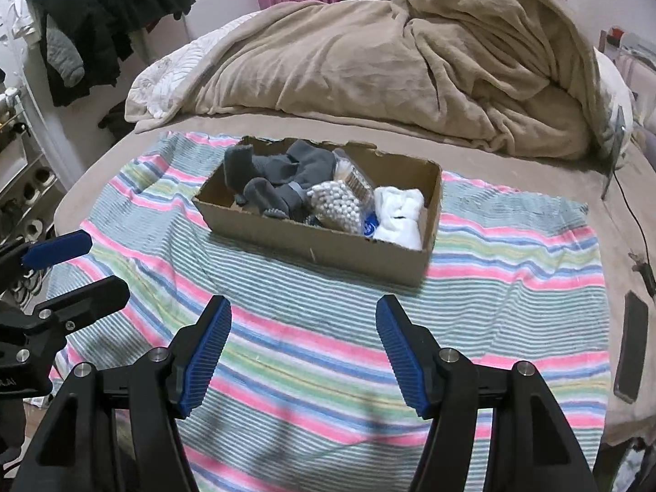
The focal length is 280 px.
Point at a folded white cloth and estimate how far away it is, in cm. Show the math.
Position in the image: (399, 212)
Edge pixels: (376, 217), (419, 218)
Apparent size = sqrt((419 - 376)^2 + (218 - 217)^2) = 43 px
True size ≈ 4.1 cm
Depth = focal length * true size / apparent size = 280 * 4.1 / 43 = 26.7 cm
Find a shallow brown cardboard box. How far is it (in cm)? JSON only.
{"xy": [321, 242], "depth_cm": 25.4}
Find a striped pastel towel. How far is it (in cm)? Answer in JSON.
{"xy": [330, 365], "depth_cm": 23.7}
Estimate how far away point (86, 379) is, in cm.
5.6
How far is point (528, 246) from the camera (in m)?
0.26
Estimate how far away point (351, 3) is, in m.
0.58
